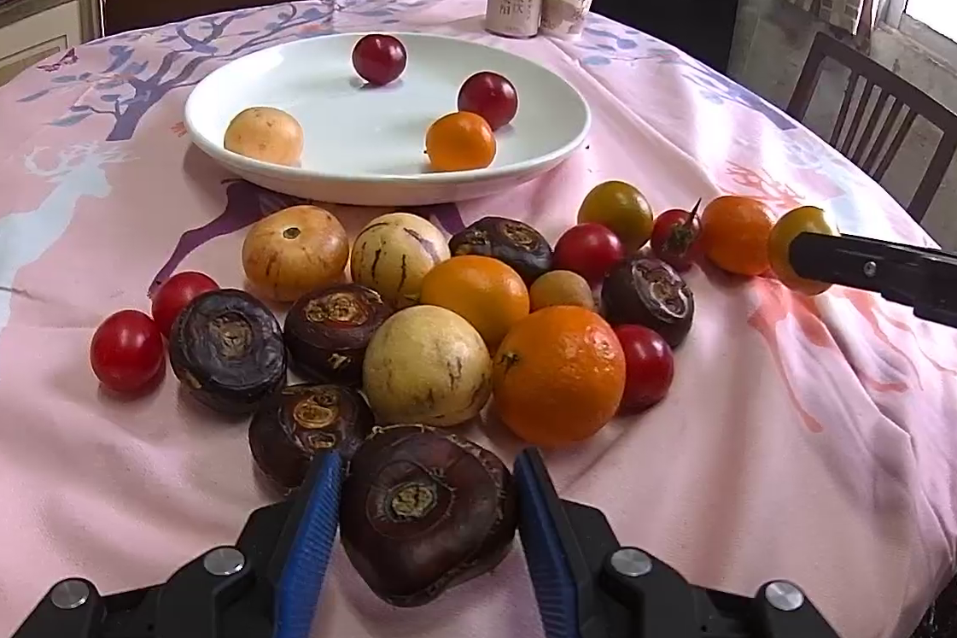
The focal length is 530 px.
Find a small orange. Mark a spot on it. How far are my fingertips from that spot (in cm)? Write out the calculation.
Where the fingertips would meet: at (424, 471), depth ≈ 13.1 cm
Small orange: at (558, 366), depth ≈ 14.9 cm
Forward = object depth - fingertip depth = 14.9 - 13.1 = 1.8 cm
Right of the fingertips ≈ 3.9 cm
Down from the fingertips ≈ -2.5 cm
Straight-line distance = sqrt(forward^2 + right^2 + down^2) = sqrt(1.8^2 + 3.9^2 + (-2.5)^2) = 5.0 cm
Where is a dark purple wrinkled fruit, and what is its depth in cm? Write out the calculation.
Position in the image: (302, 420)
Opposite edges: (253, 456), (362, 397)
Size in pixels = sqrt((362 - 253)^2 + (456 - 397)^2) = 124 px
Physical size ≈ 3.7 cm
Depth = focal length * physical size / size in pixels = 530 * 3.7 / 124 = 15.8 cm
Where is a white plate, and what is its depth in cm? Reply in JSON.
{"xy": [364, 135], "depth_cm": 31.1}
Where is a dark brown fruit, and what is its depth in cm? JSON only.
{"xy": [430, 512], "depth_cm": 10.7}
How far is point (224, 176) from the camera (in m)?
0.278
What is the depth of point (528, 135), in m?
0.318
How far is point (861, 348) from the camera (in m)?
0.202
